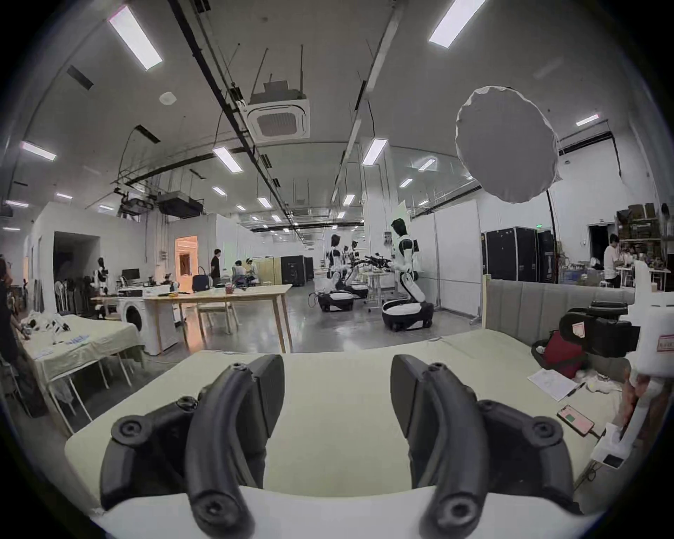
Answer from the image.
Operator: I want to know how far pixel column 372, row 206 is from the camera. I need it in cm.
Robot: Depth: 600.0 centimetres.
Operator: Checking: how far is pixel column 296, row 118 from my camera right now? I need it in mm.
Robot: Pixel column 296, row 118 sits about 2454 millimetres away.
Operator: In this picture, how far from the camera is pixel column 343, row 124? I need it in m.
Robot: Its depth is about 4.835 metres.
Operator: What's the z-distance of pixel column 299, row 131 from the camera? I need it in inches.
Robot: The depth is 111.3 inches.
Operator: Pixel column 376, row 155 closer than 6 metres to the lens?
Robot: Yes
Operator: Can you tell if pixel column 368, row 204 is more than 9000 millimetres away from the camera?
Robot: No
